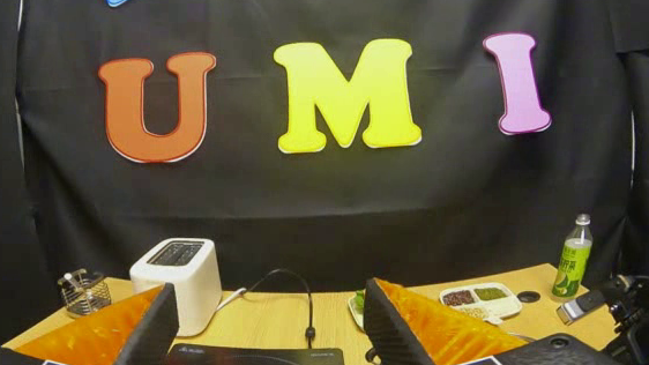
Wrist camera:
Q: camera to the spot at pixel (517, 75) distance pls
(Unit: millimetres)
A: 844 mm.
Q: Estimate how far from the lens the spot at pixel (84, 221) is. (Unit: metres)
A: 0.829 m.
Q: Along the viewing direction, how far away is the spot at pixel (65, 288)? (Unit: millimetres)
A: 566 mm.
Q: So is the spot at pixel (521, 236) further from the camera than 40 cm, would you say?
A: Yes.
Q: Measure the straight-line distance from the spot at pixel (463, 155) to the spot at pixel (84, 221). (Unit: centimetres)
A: 99.4 cm.
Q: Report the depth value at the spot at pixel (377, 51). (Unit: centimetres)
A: 84.3 cm.
